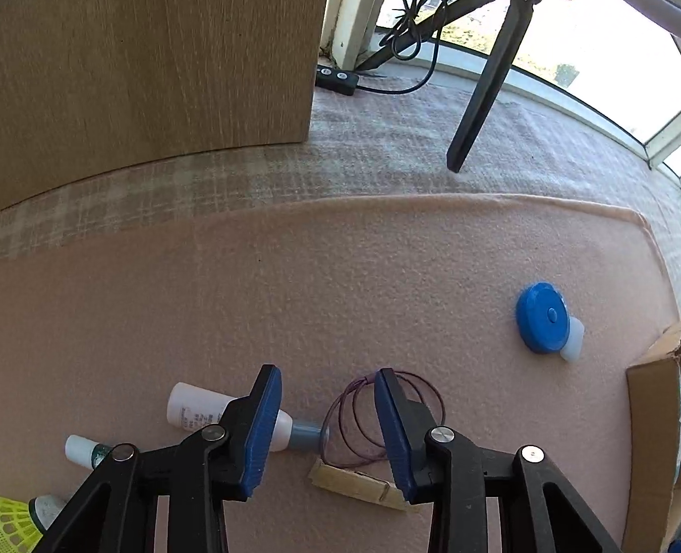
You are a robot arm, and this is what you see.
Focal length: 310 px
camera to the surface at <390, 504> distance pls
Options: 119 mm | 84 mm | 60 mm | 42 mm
119 mm
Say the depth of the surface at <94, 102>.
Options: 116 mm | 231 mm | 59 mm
116 mm
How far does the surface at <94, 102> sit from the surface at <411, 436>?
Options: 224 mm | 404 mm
224 mm
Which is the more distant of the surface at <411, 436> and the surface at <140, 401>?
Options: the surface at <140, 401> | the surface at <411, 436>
the surface at <140, 401>
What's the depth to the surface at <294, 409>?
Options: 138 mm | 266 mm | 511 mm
138 mm
